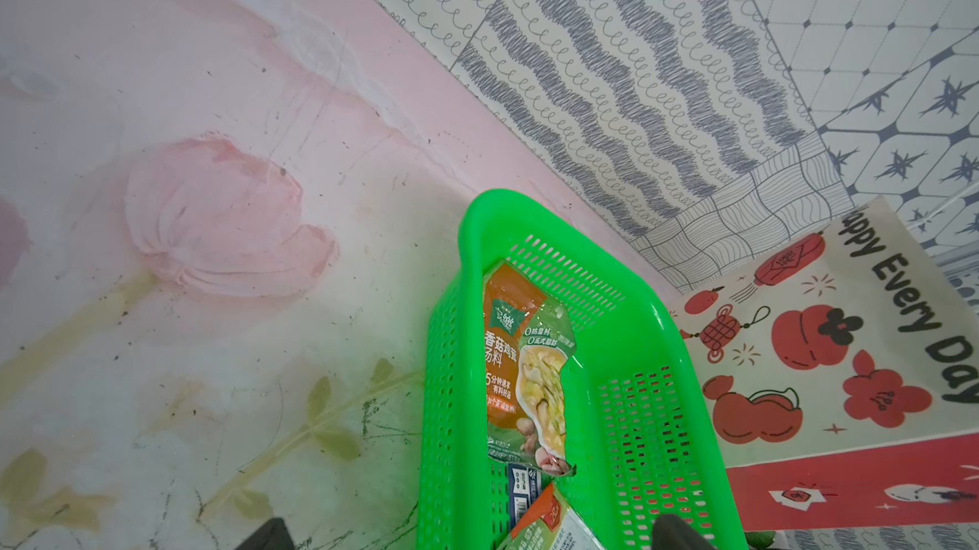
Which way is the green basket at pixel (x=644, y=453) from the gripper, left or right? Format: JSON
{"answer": "right"}
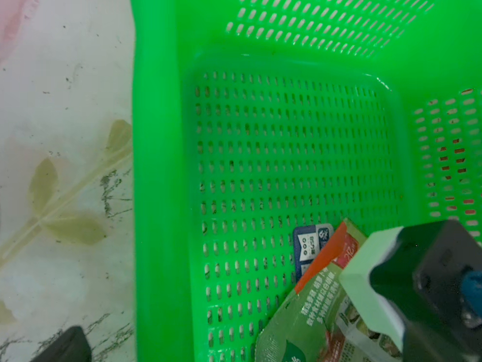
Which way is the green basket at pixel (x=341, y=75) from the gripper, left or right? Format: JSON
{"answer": "right"}
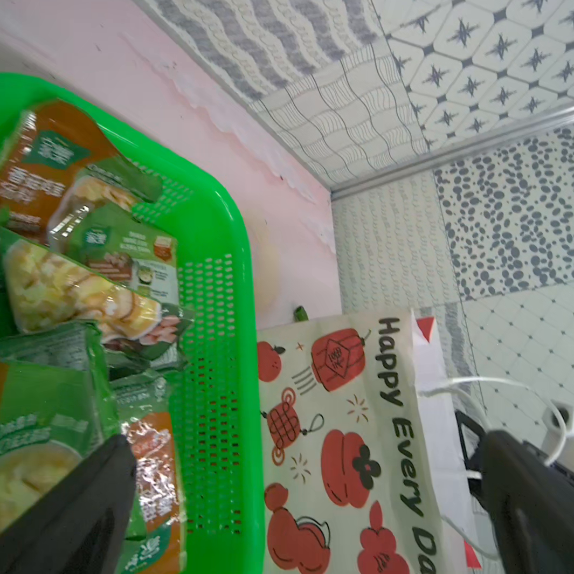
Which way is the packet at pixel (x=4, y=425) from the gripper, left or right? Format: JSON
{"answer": "left"}
